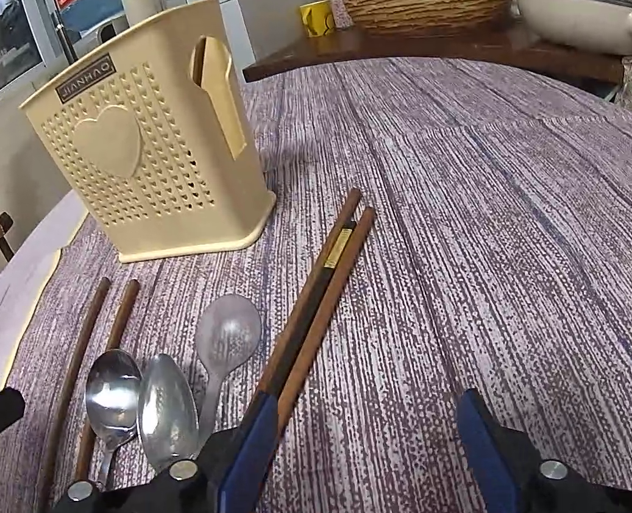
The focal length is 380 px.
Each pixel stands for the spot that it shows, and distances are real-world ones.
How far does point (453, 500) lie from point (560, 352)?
0.258 feet

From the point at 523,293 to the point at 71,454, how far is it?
0.26m

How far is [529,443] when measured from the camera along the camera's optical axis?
0.07m

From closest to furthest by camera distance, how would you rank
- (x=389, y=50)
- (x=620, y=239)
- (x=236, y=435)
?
(x=236, y=435) < (x=620, y=239) < (x=389, y=50)

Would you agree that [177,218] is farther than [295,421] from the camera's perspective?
Yes

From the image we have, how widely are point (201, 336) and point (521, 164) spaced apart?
0.791 ft

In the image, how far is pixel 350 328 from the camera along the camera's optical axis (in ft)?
0.57

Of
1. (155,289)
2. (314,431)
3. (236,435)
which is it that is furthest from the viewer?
(155,289)

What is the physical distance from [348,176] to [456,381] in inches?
6.95

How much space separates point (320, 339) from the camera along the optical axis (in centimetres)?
17.1

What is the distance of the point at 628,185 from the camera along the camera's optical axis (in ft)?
0.65

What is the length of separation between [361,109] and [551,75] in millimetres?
425

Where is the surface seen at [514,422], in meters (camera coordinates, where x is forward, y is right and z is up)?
(0.117, 0.074, -0.062)

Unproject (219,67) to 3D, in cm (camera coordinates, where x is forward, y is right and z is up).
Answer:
(20.0, -6.0, 11.3)

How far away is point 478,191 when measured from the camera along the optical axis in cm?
22.7

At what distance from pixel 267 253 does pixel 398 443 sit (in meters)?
0.14

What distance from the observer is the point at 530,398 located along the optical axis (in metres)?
0.12

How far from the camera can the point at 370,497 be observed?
11.3 cm

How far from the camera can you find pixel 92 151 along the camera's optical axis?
20.3 centimetres

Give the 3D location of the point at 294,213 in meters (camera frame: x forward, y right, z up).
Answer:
(0.257, -0.015, 0.030)

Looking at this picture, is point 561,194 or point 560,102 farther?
point 560,102

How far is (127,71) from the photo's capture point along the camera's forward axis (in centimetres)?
16.3
